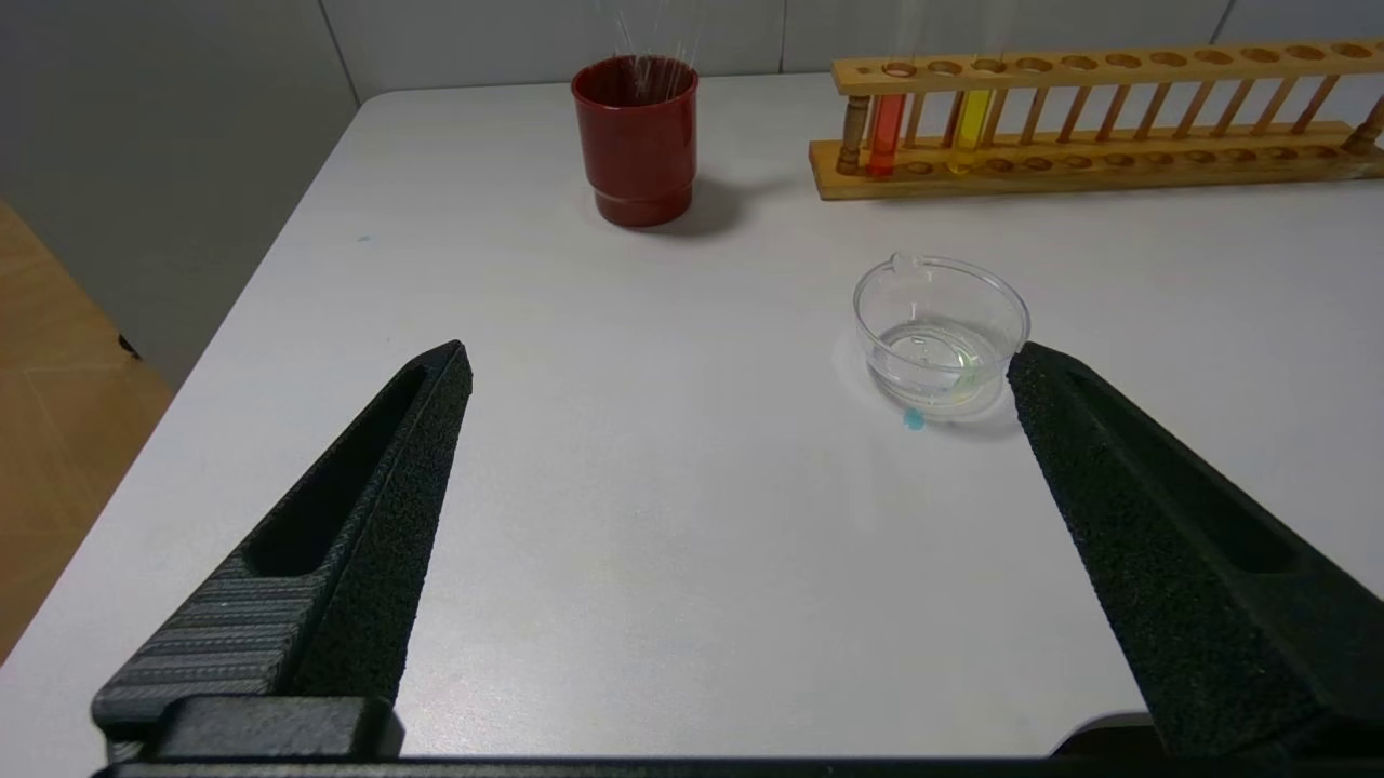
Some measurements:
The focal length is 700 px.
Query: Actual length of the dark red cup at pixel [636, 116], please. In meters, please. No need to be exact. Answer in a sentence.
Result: That's around 0.11m.
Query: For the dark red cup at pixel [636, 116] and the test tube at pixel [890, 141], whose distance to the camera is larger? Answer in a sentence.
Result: The test tube is the more distant one.
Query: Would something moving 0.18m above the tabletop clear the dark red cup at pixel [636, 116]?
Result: yep
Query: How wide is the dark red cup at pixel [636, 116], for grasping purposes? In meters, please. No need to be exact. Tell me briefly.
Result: 0.07m wide.
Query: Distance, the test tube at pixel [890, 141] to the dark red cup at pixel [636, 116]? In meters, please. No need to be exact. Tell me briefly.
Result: approx 0.19m
